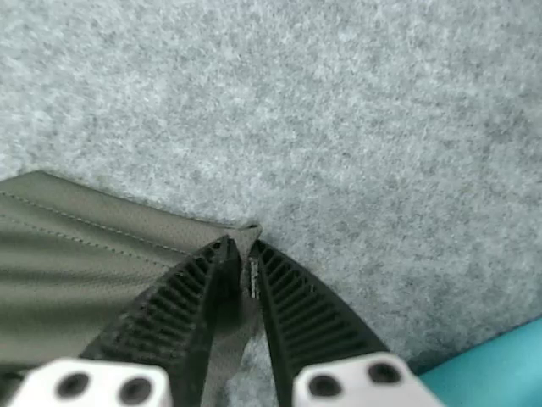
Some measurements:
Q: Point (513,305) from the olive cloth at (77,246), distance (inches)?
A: 6
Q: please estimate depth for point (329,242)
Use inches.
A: 5
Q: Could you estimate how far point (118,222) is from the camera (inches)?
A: 5
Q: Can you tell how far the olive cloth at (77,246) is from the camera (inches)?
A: 5
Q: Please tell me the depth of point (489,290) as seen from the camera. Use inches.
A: 5
